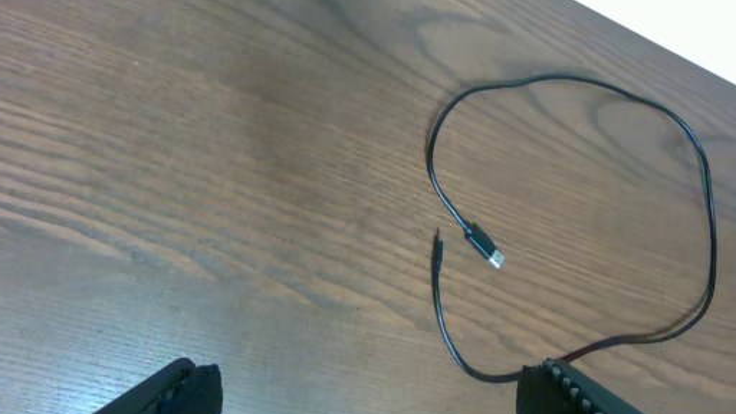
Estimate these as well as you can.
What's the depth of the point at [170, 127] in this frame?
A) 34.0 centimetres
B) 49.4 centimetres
A

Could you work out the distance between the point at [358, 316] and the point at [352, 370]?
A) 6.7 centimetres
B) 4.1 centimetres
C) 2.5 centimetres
B

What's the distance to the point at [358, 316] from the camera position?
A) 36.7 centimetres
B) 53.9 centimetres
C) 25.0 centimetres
A

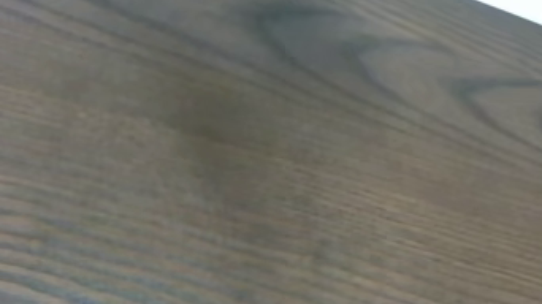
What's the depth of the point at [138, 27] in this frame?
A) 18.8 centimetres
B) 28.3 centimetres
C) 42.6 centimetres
C

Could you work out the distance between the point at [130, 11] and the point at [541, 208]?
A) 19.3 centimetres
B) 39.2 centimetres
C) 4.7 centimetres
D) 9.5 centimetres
B

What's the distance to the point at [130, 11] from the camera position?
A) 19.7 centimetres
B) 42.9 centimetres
B

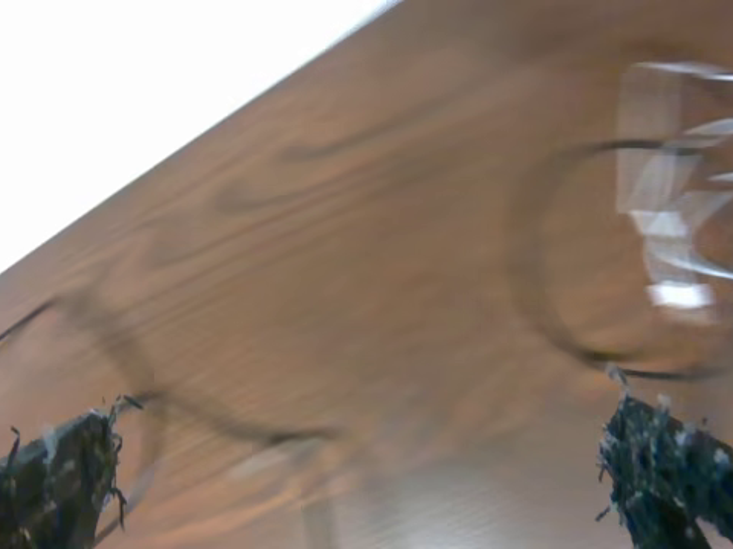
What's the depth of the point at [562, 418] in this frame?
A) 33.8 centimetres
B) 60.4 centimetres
A

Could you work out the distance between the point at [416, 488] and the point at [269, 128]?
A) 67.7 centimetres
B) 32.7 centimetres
B

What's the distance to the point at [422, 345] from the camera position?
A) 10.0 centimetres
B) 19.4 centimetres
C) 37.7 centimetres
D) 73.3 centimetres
C

